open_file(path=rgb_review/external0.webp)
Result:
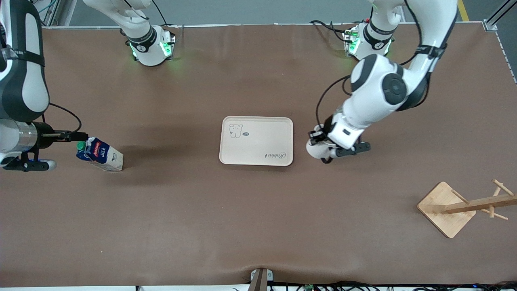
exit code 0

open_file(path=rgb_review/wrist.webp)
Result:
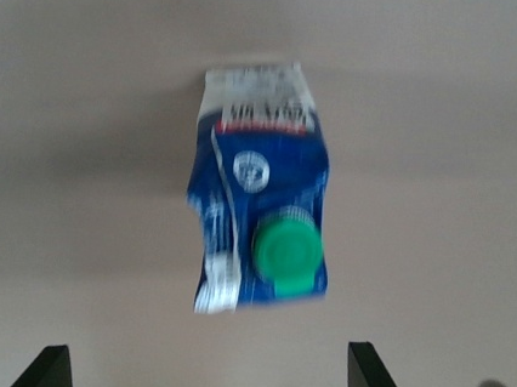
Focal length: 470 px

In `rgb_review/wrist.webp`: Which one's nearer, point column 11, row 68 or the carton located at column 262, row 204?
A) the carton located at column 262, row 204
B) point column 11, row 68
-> A
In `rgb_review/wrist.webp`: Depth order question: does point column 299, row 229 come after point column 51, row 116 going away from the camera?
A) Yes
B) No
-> B
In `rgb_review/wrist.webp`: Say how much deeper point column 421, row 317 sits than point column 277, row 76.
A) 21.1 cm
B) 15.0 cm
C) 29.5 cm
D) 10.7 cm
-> B
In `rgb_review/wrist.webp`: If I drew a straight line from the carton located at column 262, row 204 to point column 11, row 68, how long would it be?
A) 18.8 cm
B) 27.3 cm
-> B
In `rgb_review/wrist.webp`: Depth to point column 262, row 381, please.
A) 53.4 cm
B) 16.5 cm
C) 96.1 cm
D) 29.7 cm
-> A
